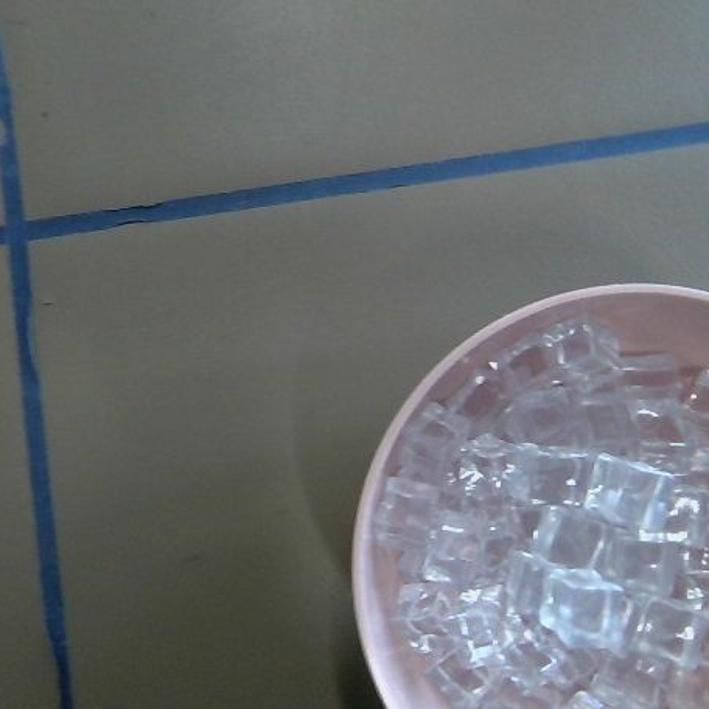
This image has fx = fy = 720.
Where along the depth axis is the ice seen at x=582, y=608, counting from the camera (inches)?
11.3 inches, roughly.
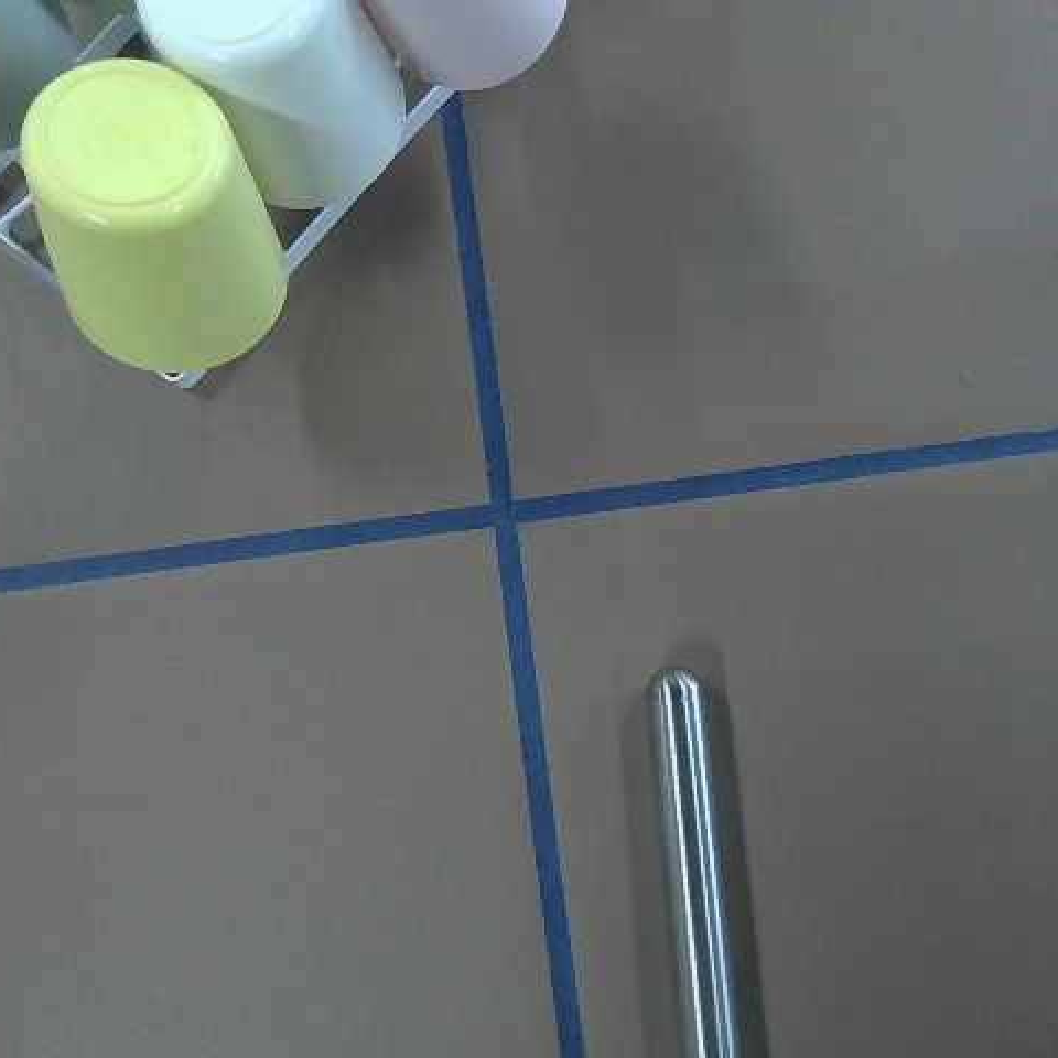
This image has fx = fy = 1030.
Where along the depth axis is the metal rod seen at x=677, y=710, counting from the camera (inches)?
16.4 inches, roughly.
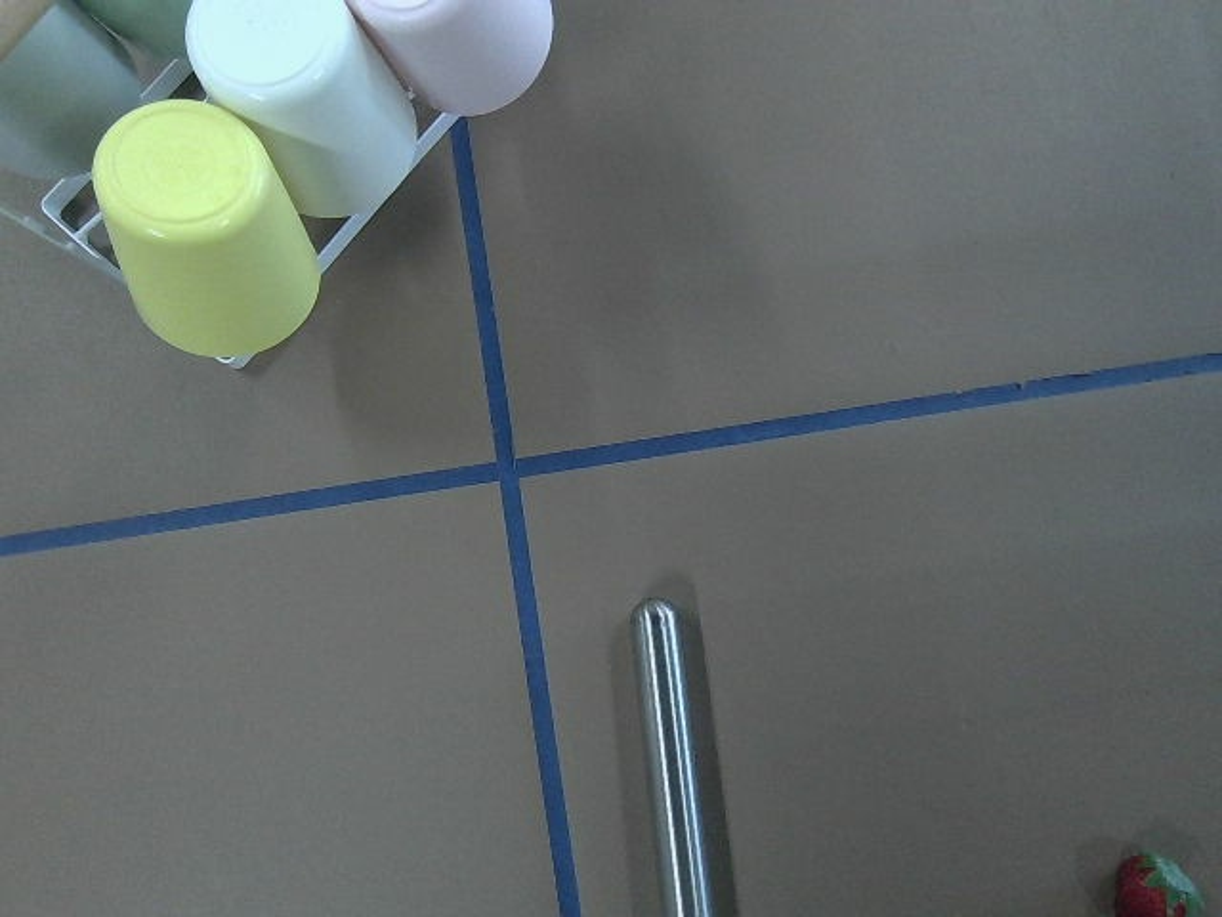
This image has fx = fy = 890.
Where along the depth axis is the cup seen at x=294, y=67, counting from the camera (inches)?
12.1 inches, roughly.
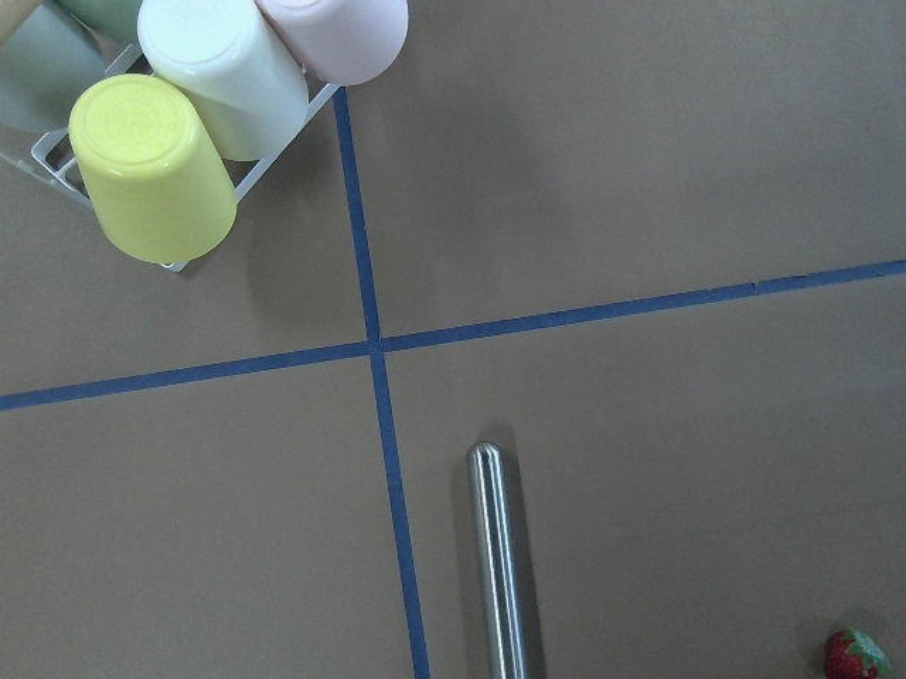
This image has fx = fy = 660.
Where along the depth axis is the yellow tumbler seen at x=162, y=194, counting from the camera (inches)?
12.5 inches, roughly.
